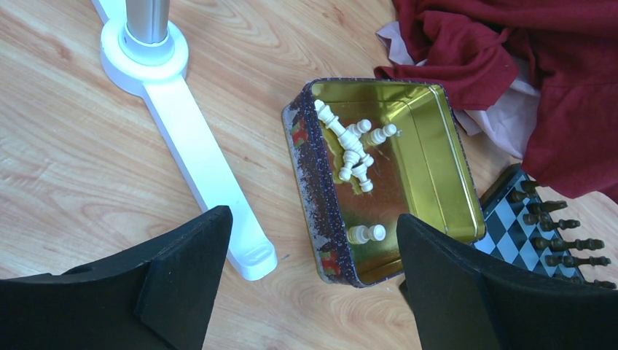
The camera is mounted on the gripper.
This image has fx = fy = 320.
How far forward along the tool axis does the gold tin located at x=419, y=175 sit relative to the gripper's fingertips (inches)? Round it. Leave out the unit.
6

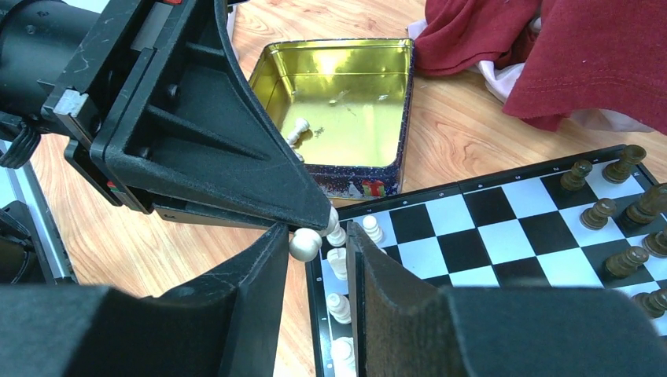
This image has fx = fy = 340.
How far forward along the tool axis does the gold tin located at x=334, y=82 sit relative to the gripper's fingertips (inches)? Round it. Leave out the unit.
11

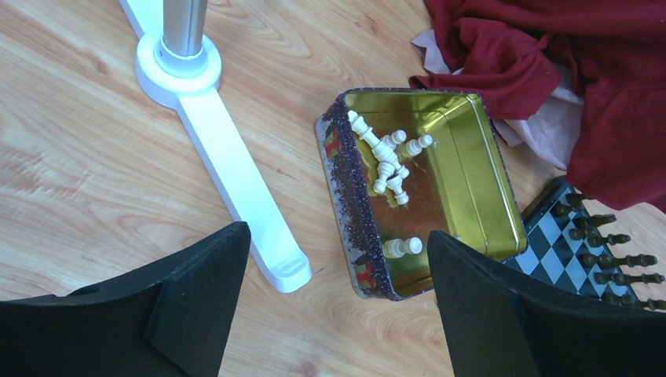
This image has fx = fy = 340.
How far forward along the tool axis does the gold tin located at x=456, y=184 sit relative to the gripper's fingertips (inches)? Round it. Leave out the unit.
6

